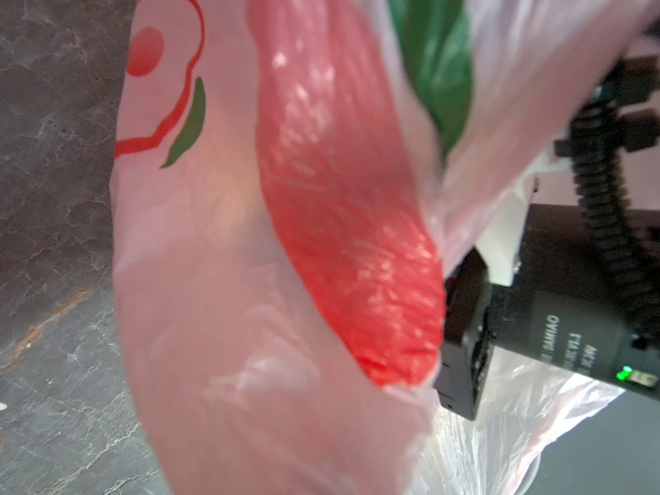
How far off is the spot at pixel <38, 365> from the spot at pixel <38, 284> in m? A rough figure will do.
They're about 0.05 m apart.
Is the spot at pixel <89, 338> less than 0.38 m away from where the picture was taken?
yes
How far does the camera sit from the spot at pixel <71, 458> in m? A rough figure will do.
Around 0.18 m.
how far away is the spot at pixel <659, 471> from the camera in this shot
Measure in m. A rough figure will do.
The depth is 0.39 m.
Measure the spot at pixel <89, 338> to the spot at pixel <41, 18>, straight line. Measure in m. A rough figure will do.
Close to 0.18 m.
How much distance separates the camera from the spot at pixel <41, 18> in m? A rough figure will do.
Estimated at 0.16 m.
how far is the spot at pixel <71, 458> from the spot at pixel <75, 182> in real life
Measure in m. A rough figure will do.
I'd say 0.17 m.
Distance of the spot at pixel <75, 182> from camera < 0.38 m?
yes
